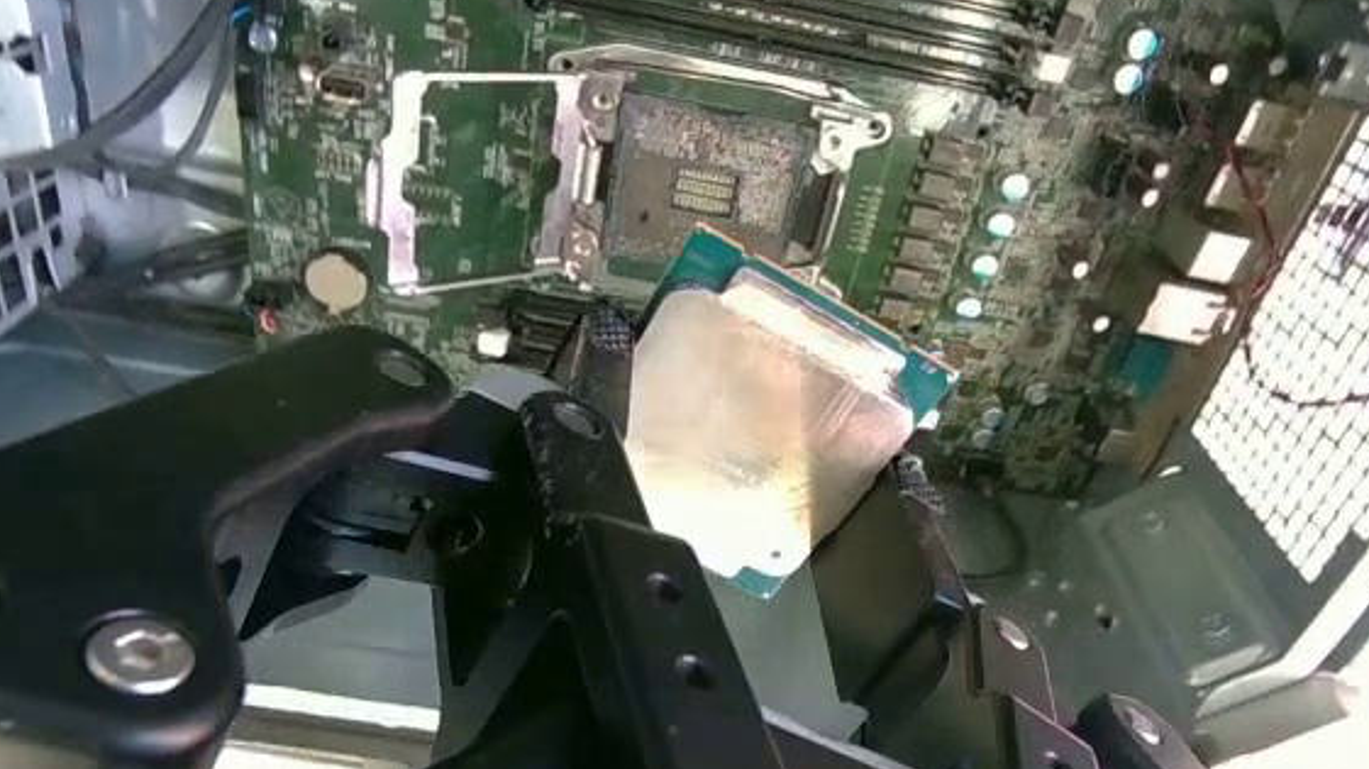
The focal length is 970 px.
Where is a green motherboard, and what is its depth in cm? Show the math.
Position in the image: (945, 111)
Endpoints: (252, 200), (1228, 200)
Size in the image = 1228 - 252 = 976 px
Real size: about 29.8 cm
Depth = focal length * real size / size in the image = 970 * 29.8 / 976 = 29.6 cm
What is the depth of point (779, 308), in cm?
13.4
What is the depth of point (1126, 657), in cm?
27.2
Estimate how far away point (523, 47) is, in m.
0.278
